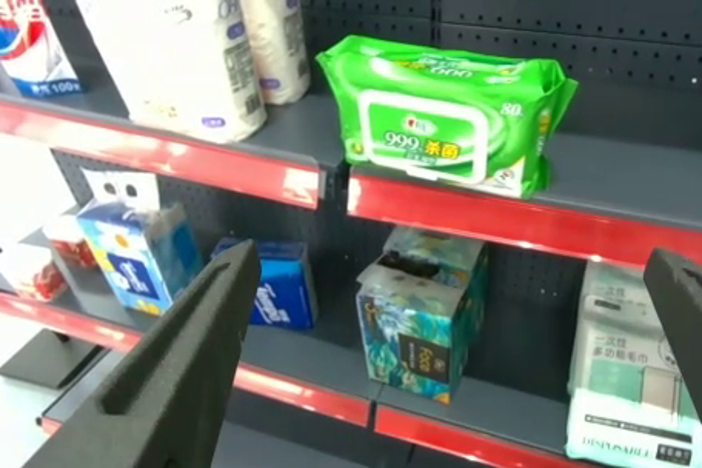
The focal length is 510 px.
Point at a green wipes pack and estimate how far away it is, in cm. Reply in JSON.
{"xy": [442, 114], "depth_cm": 43.1}
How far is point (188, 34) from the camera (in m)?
0.516
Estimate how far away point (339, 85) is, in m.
0.467
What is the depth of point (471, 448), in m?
0.786
